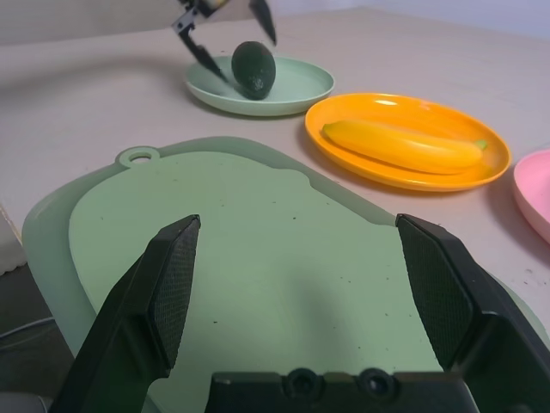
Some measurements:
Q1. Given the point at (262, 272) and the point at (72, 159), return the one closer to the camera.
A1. point at (262, 272)

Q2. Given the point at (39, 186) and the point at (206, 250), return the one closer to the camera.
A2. point at (206, 250)

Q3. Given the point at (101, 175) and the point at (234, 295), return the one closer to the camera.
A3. point at (234, 295)

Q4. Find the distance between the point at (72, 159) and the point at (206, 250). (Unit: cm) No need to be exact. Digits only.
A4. 17

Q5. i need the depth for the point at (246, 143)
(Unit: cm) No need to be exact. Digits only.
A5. 34

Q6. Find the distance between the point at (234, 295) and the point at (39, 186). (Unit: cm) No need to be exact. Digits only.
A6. 19

